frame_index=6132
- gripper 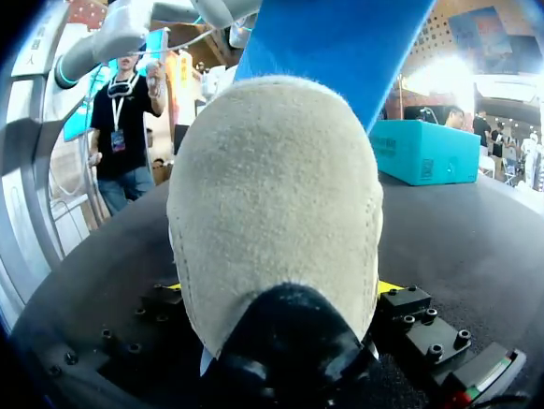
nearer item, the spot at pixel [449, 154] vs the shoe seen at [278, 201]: shoe seen at [278, 201]
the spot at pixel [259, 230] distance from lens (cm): 5
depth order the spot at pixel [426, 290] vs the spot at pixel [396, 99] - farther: spot at pixel [396, 99]
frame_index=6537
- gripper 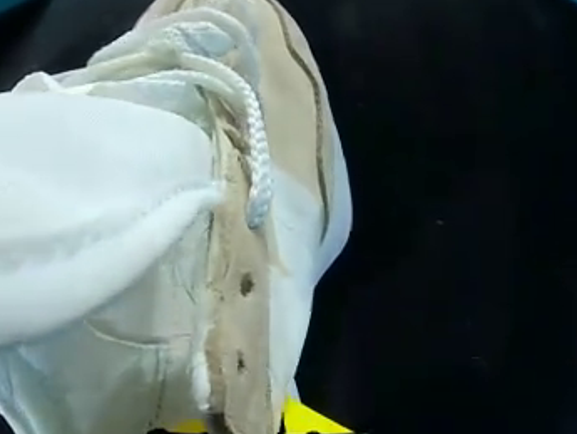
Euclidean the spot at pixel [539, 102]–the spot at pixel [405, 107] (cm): 10
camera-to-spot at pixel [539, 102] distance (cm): 17
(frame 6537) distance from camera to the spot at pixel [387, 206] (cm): 17
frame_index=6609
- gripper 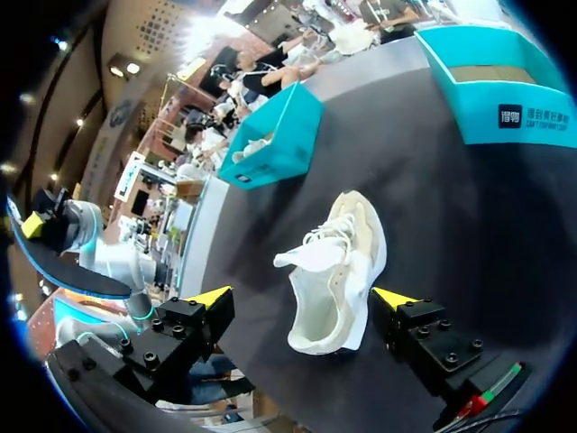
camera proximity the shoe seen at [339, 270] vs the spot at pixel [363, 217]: shoe seen at [339, 270]
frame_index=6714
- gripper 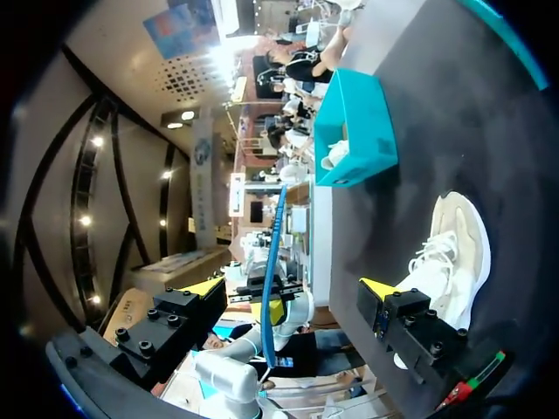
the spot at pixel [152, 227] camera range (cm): 542
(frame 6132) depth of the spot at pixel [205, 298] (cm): 5
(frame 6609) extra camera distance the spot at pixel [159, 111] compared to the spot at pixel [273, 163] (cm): 362
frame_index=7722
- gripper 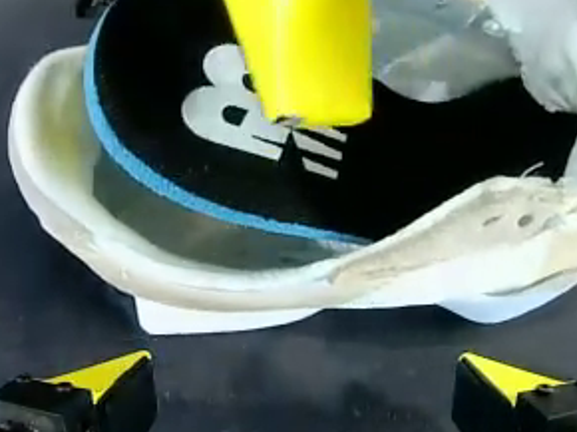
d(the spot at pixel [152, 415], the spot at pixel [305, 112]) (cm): 9
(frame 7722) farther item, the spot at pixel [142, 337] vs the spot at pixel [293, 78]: spot at pixel [142, 337]
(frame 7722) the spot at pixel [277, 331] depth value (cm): 18
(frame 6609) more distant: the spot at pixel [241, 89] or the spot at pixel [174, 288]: spot at pixel [241, 89]
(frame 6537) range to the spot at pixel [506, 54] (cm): 18
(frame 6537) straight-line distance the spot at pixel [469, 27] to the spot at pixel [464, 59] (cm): 3
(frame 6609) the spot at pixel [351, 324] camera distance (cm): 24
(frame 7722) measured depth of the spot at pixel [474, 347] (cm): 18
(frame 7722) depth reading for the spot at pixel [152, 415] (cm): 10
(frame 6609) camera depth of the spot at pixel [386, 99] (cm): 40
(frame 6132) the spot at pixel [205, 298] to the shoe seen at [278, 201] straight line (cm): 4
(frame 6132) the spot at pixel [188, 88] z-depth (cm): 423
